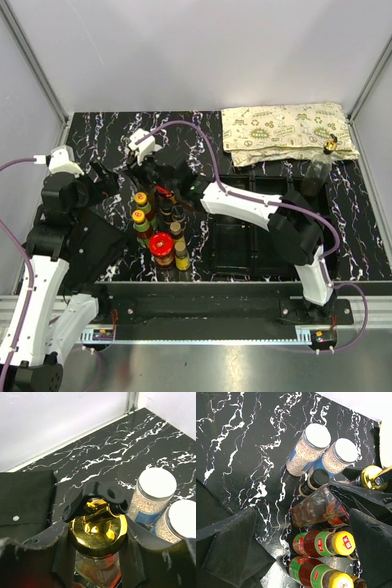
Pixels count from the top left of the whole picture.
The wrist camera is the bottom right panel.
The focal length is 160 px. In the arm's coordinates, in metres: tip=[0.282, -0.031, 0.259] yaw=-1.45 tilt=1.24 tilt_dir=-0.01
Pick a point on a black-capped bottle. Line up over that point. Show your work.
Black-capped bottle: pixel (315, 482)
Going straight down, the gripper lands at: (266, 534)
Gap right in the image ≈ 0.080 m
Gap up in the image ≈ 0.102 m
Image right, in the arm's axes = (cos(yaw), sin(yaw)) = (cos(-1.45), sin(-1.45)) = (0.121, -0.993)
Image up, in the arm's axes = (-sin(yaw), cos(yaw)) = (0.993, 0.121)
Move = gap right × image right + gap up × image up = 0.080 × (0.121, -0.993) + 0.102 × (0.993, 0.121) = (0.111, -0.067) m
New position = tip + move = (0.282, -0.031) + (0.111, -0.067) = (0.393, -0.098) m
Length of the move = √(0.111² + (-0.067)²) = 0.130 m
Lined up before moving (within 0.02 m)? 0.130 ≥ 0.02, so no
